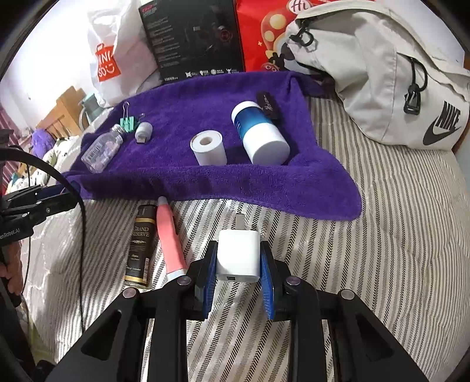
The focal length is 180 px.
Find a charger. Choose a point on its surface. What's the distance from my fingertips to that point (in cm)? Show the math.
Where the fingertips would meet: at (240, 249), depth ≈ 12.9 cm
Charger: at (238, 244), depth ≈ 10.1 cm
Ahead = object depth − fingertip depth = 10.1 − 12.9 = -2.8 cm
Right of the fingertips ≈ -0.1 cm
Down from the fingertips ≈ -1.1 cm
Straight-line distance = √(ahead² + right² + down²) = √((-2.8)² + (-0.1)² + (-1.1)²) = 3.0 cm
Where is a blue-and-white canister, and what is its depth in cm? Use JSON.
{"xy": [266, 147], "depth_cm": 14.0}
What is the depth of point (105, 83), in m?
0.282
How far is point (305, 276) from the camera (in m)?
0.117
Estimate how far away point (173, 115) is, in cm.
25.0
